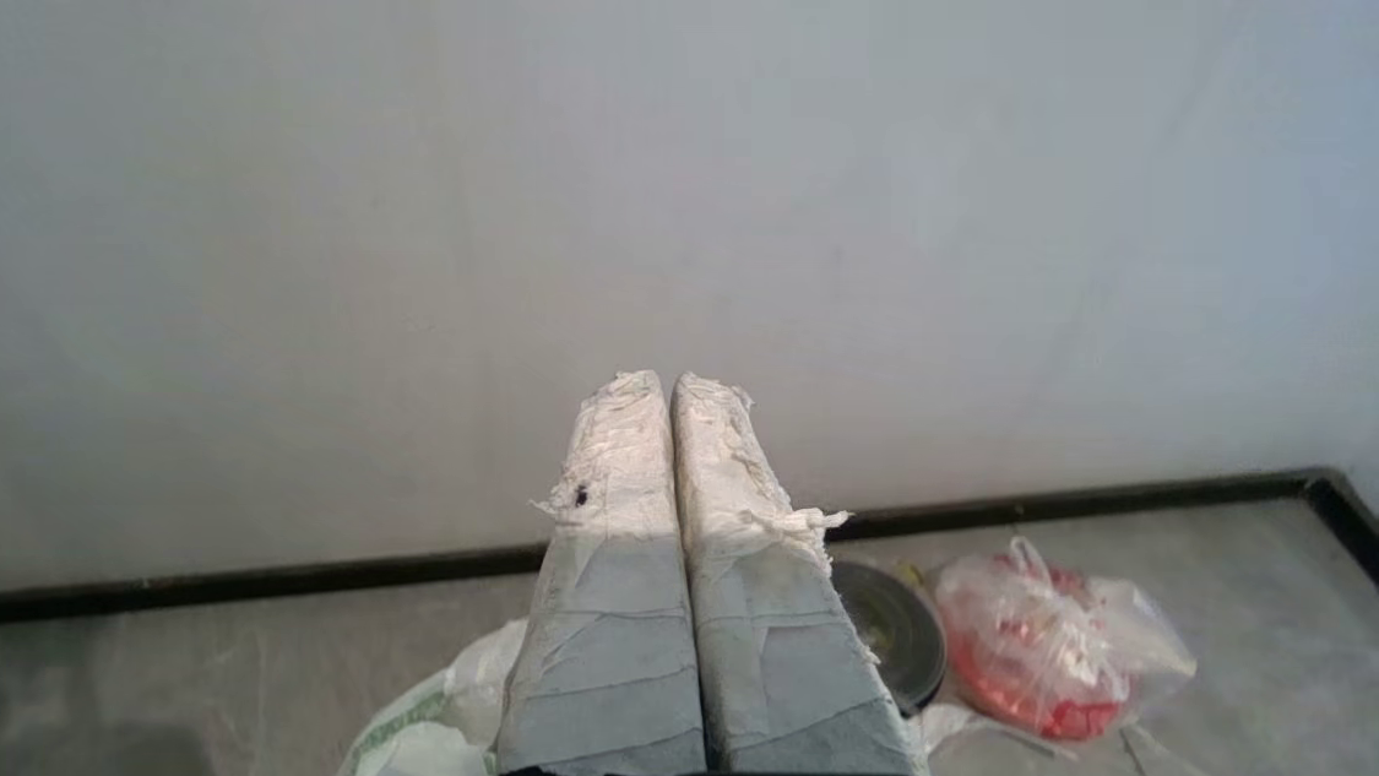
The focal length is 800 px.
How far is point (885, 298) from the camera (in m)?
0.677
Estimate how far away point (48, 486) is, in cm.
74.9
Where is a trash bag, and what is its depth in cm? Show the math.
Position in the image: (1070, 657)
Endpoints: (936, 597), (1169, 694)
Span in the image = √((1169 − 936)² + (694 − 597)²) = 252 px
Physical span ≈ 23.0 cm
Distance = focal length × physical span / span in the image = 800 × 23.0 / 252 = 73.0 cm
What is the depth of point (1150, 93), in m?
0.559
